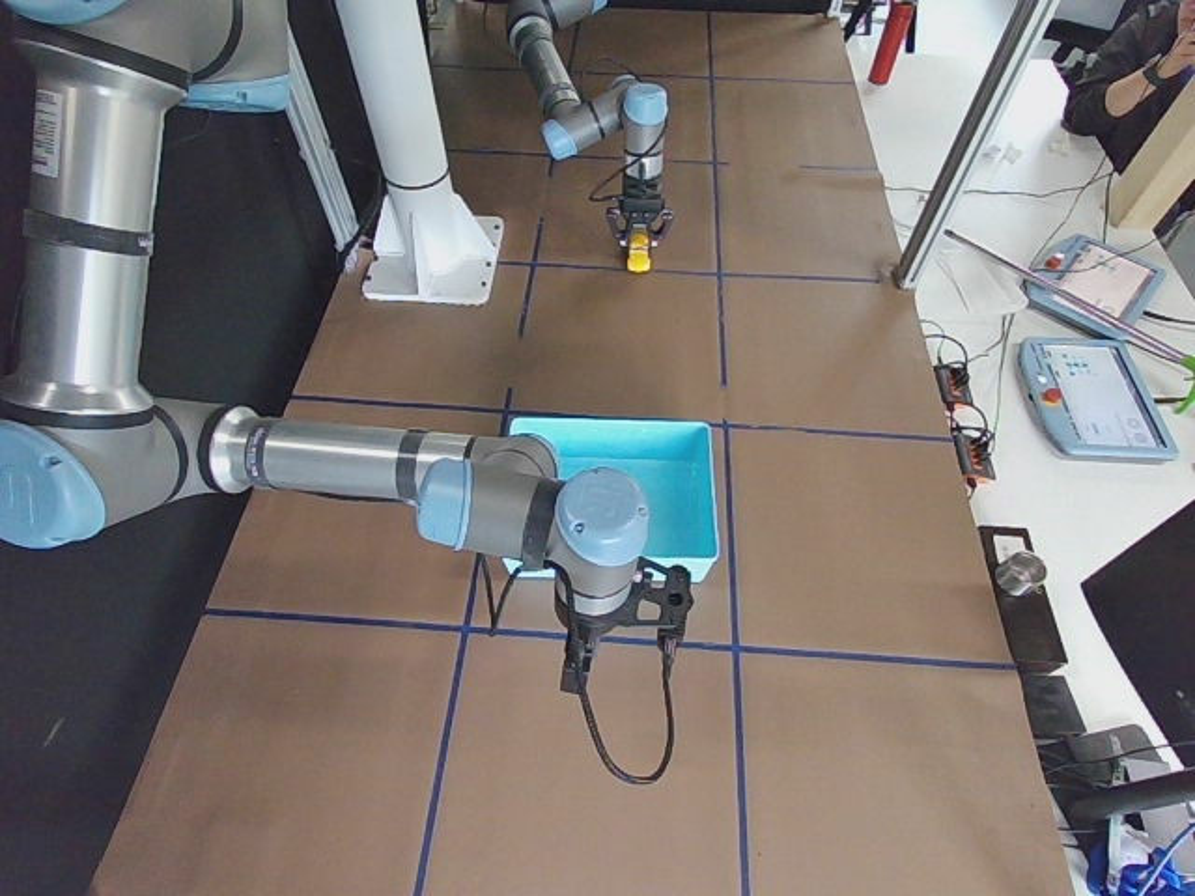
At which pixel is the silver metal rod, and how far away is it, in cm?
(1074, 297), 150.7 cm
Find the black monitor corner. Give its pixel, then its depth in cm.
(1145, 596), 89.8 cm
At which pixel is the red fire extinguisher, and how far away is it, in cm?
(882, 70), 208.7 cm
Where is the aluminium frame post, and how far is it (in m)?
(1027, 28), 1.016 m
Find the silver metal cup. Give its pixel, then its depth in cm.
(1016, 574), 108.3 cm
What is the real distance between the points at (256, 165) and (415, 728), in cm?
101.0
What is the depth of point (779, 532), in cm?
111.7
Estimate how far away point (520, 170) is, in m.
1.68
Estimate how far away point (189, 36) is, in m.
0.56
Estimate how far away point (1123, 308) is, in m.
1.50
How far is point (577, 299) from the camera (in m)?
1.42
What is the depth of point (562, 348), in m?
1.34
